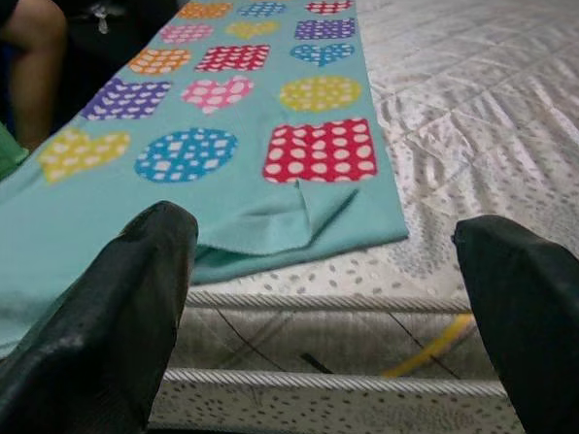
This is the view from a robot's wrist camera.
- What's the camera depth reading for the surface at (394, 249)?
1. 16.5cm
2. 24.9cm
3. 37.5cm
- 3
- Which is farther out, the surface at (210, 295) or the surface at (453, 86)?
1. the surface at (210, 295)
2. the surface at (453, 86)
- 2
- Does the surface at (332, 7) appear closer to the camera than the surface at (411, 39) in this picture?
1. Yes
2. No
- 2
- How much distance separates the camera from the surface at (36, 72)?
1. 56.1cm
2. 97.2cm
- 2
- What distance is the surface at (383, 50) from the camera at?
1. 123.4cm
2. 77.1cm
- 2
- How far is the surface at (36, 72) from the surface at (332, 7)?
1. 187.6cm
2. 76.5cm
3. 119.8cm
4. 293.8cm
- 2
